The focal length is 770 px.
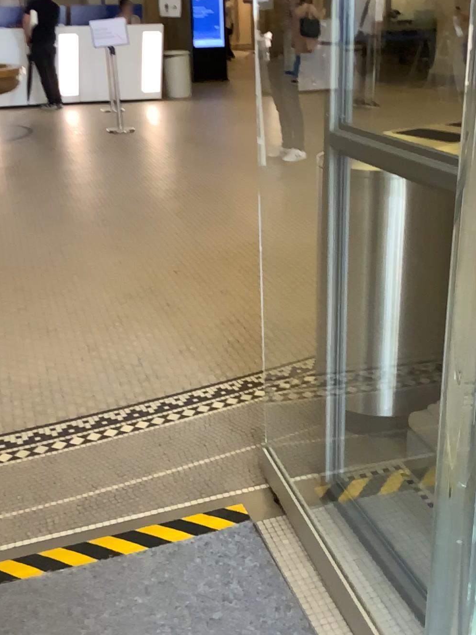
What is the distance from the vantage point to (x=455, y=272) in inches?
44.2

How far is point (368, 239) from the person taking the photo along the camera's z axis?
245cm

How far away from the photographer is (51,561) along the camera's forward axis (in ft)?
7.30

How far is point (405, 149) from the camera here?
1.72m

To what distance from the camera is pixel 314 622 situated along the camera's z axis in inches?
77.1

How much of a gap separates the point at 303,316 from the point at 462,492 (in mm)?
2660

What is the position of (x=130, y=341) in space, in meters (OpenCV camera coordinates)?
(-0.51, 0.11, 3.65)

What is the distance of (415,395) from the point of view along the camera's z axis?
2696 mm

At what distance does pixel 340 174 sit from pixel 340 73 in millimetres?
268

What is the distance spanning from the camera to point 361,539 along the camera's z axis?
7.42 ft

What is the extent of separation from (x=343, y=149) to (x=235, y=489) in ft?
3.85

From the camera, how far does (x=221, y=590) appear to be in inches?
81.9

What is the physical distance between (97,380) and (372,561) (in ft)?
5.05

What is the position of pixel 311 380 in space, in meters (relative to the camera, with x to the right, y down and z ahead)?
(0.31, 0.27, 3.24)

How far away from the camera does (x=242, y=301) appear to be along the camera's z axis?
13.4 feet

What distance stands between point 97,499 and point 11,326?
63.3 inches

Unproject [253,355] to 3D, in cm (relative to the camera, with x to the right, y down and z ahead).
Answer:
(7, 17, 346)
